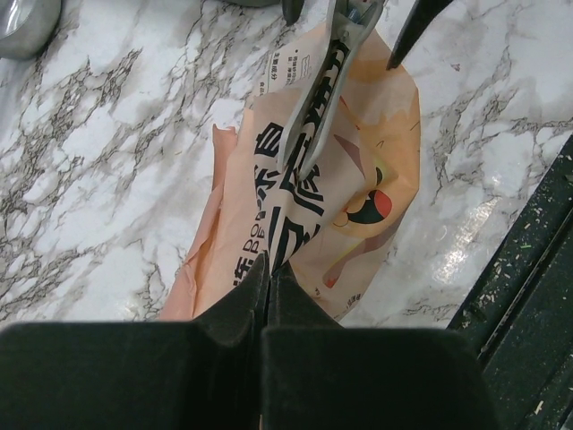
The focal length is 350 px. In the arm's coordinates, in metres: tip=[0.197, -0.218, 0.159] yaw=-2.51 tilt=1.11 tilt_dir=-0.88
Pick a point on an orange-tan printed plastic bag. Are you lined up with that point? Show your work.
Orange-tan printed plastic bag: pixel (377, 163)
Where the gripper would land if lowered straight down: (273, 263)
Offset right in the picture ≈ 0.050 m
Offset up in the picture ≈ 0.056 m
Picture right, in the arm's axes = (cos(yaw), sin(yaw)) = (cos(-2.51), sin(-2.51)) = (-0.807, -0.590)
Picture up, in the arm's axes = (-sin(yaw), cos(yaw)) = (0.590, -0.807)
Move = offset right × picture right + offset up × picture up = 0.050 × (-0.807, -0.590) + 0.056 × (0.590, -0.807) = (-0.007, -0.075) m
New position = tip + move = (0.197, -0.218) + (-0.007, -0.075) = (0.190, -0.293) m
Distance to move = √((-0.007)² + (-0.075)²) = 0.075 m
Lined up (within 0.02 m)? 0.075 ≥ 0.02, so no
